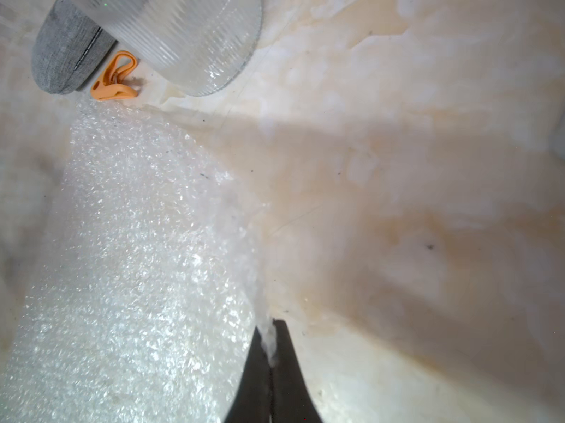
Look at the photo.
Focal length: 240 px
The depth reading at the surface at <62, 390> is 20.0 cm.
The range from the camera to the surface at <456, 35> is 12.1 cm.
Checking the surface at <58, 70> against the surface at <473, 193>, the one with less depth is the surface at <473, 193>.
